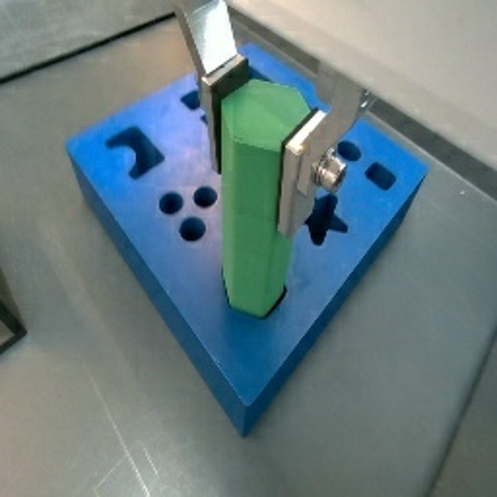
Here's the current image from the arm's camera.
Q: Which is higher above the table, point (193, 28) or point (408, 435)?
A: point (193, 28)
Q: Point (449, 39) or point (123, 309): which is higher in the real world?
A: point (449, 39)
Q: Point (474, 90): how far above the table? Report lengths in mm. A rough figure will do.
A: 187 millimetres
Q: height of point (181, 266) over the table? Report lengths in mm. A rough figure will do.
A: 50 millimetres
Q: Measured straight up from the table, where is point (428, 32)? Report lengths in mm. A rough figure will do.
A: 191 millimetres
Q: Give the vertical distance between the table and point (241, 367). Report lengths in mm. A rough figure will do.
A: 50 millimetres
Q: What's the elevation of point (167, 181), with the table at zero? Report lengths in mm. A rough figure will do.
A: 50 millimetres
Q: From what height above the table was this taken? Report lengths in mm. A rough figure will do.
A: 217 millimetres
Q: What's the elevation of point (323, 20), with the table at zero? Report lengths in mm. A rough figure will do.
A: 185 millimetres
